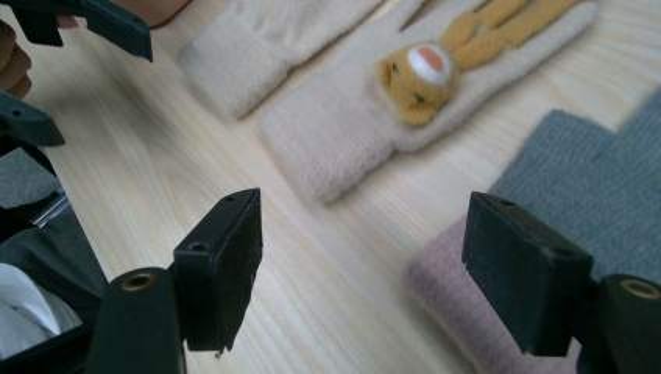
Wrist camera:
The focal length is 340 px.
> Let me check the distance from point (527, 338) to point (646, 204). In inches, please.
About 4.3 inches
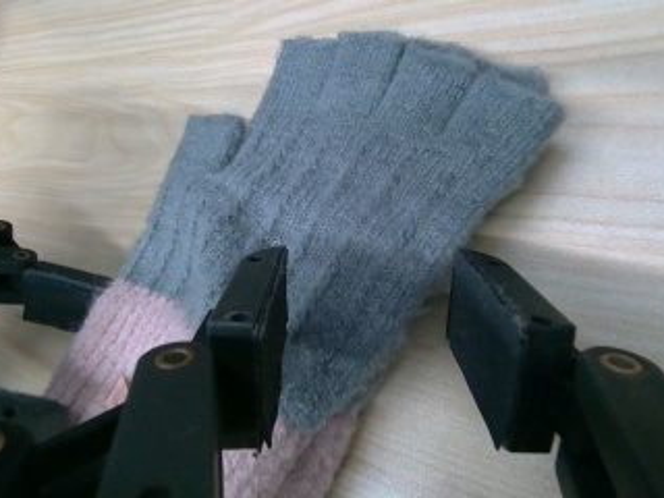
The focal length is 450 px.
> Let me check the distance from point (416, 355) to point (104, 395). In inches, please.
About 3.4 inches
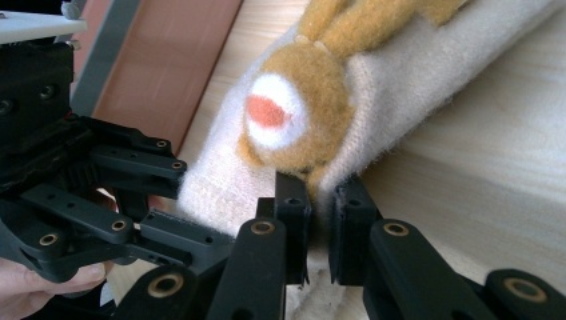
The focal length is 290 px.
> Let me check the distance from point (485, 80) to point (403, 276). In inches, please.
About 4.1 inches
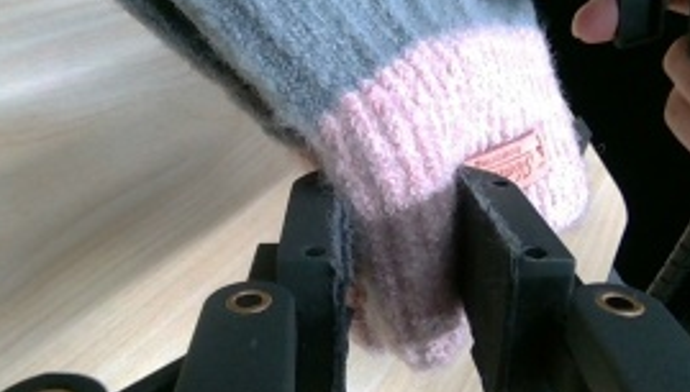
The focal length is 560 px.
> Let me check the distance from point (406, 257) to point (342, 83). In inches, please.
About 1.2 inches
